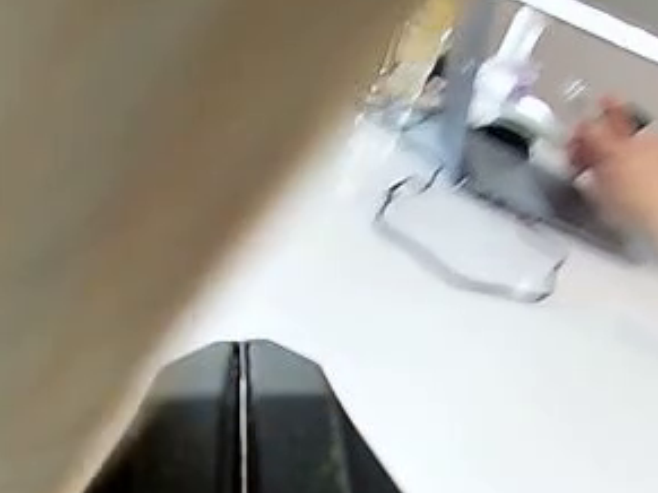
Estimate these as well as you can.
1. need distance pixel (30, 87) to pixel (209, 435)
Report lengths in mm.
40 mm.
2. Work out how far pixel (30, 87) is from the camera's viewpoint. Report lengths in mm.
54 mm.
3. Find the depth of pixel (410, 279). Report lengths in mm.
539 mm.
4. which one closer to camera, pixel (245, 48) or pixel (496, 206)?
Pixel (245, 48).
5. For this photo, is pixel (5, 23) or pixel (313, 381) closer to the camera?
Pixel (5, 23).
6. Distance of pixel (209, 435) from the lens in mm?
73 mm.
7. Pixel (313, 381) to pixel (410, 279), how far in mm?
460 mm.
